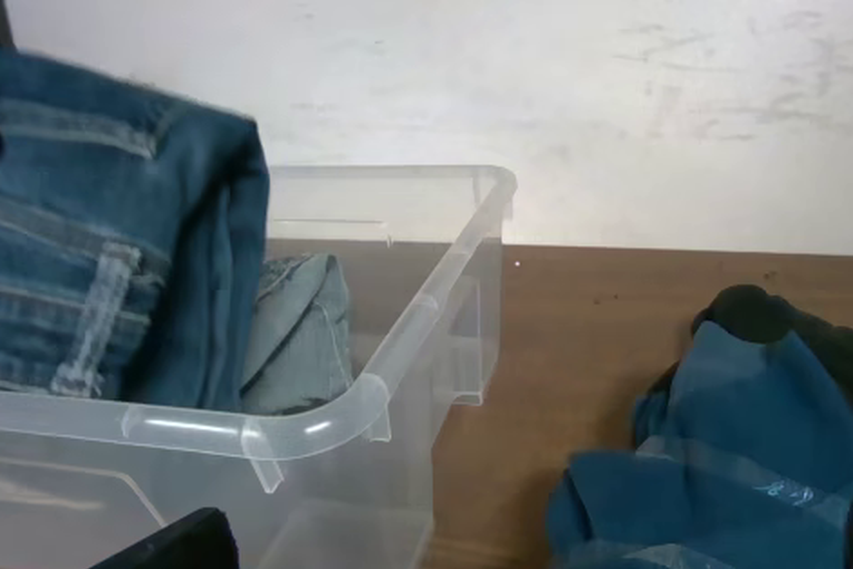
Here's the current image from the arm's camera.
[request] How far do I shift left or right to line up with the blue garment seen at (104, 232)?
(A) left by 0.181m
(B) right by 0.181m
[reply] A
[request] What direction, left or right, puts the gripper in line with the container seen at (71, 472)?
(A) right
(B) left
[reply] B
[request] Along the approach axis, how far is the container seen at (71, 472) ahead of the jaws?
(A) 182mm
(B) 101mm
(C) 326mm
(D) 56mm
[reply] B
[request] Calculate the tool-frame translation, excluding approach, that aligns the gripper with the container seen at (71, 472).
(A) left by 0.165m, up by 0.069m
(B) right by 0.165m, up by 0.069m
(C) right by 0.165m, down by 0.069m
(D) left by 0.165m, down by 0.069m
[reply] D
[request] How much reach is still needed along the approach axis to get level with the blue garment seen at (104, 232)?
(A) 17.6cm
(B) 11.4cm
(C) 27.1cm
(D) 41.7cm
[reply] A
